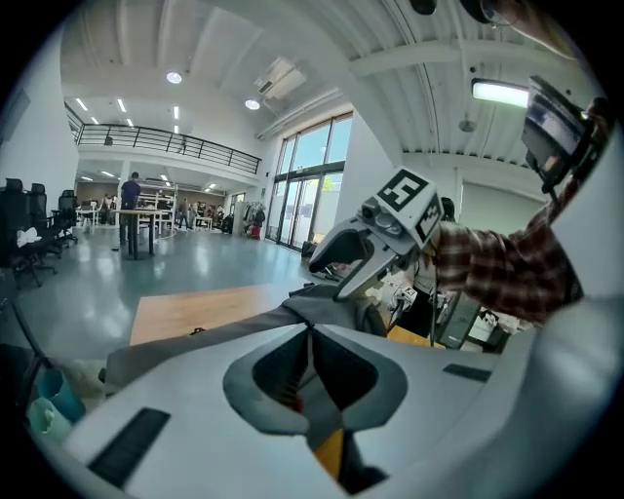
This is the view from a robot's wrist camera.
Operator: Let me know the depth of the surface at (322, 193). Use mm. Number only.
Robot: 4146
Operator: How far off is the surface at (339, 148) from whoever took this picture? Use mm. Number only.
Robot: 3656
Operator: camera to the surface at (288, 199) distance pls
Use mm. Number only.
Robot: 5122
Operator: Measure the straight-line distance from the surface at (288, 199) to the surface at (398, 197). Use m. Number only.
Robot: 5.38
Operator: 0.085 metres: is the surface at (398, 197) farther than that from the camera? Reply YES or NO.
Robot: YES
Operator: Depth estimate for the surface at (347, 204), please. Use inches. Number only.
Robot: 126
